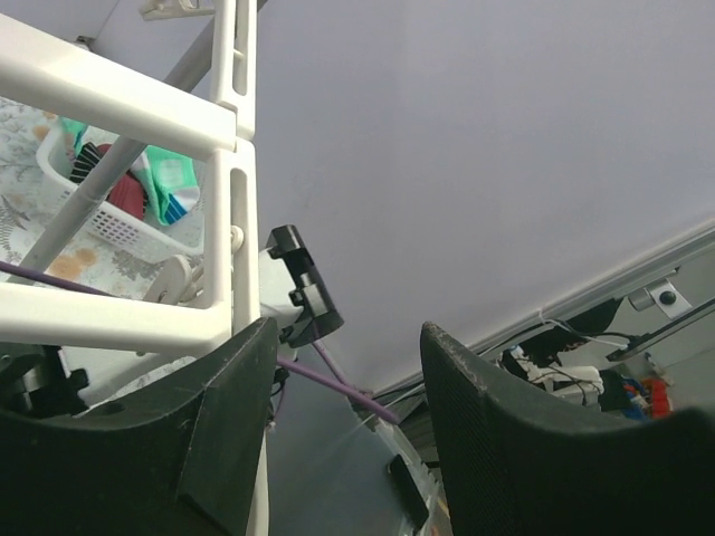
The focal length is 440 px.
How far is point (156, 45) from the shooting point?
3.083 ft

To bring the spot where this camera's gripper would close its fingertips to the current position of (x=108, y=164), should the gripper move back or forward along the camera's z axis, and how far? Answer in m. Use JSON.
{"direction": "forward", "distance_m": 0.241}

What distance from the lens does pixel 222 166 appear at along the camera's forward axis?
191mm

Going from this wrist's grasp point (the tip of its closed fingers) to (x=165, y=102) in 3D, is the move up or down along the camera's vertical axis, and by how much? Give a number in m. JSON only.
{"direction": "up", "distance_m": 0.086}

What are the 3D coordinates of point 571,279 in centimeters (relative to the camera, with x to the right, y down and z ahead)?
(40.8, 1.4, 79.8)

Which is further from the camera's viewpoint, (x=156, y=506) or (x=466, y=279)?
(x=466, y=279)

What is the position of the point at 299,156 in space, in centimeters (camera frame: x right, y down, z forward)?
(-10.1, -23.8, 90.5)

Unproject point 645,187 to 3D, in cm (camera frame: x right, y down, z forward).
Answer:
(49.1, -14.1, 71.7)

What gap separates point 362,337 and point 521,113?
55.0 centimetres

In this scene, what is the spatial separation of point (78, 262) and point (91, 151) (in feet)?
0.588

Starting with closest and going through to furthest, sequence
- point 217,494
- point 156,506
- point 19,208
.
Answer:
1. point 156,506
2. point 217,494
3. point 19,208

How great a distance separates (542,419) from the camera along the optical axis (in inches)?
2.55

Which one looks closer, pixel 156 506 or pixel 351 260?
pixel 156 506

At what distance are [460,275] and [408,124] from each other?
30.6cm

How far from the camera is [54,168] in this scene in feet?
2.025

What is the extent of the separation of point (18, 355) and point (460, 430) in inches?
10.29

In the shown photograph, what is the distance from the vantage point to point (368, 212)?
0.892 meters

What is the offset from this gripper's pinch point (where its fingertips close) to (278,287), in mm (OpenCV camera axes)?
(-59, -5, 227)

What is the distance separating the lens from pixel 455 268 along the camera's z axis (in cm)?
86.5

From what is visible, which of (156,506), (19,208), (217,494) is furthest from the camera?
(19,208)

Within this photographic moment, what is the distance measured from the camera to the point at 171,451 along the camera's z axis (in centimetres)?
6.4

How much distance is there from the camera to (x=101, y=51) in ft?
3.249

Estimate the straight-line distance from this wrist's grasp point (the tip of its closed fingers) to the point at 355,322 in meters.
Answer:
0.833

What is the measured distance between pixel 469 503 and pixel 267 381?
68 mm

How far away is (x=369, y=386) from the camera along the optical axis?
1.015 meters

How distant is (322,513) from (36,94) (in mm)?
780

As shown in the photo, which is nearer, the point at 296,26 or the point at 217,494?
the point at 217,494
